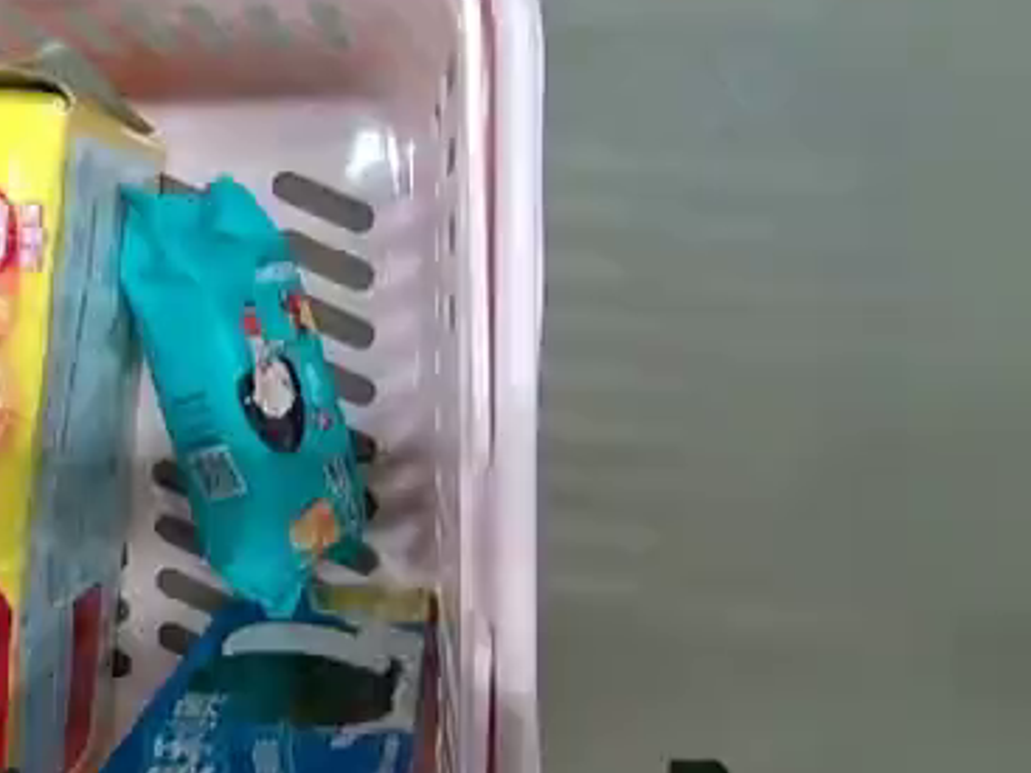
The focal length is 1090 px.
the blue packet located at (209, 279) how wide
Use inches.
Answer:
2.0 in.
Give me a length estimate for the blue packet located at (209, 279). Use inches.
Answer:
4.6 in.
